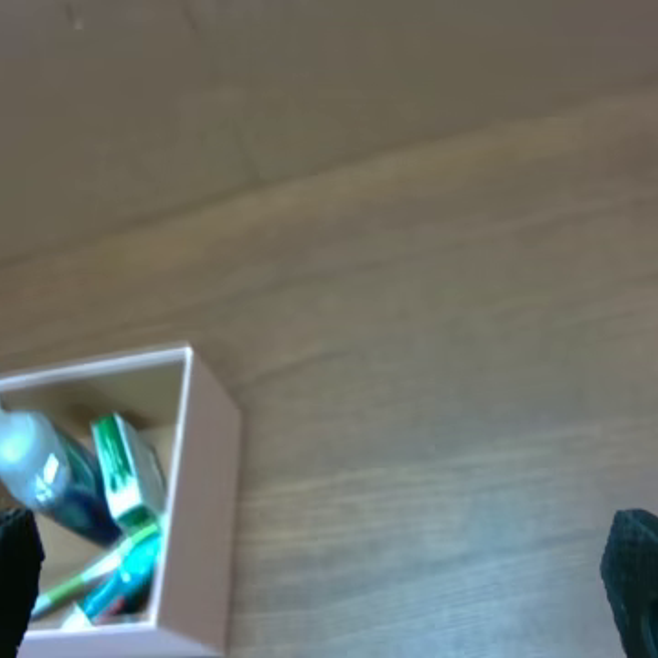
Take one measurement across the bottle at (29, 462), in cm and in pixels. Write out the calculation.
Actual size ≈ 4.8 cm
Opposite edges: (6, 486), (59, 433)
Size in pixels = √((59 − 6)² + (486 − 433)²) = 75 px
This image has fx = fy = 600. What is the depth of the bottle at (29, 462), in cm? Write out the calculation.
Distance from the camera = focal length × actual size ÷ size in pixels = 600 × 4.8 ÷ 75 = 38.4 cm
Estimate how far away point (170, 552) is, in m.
0.344
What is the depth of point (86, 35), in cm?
54.2
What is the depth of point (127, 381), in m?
0.466
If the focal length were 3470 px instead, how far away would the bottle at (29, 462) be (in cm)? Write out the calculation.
Distance from the camera = focal length × actual size ÷ size in pixels = 3470 × 4.8 ÷ 75 = 222.1 cm
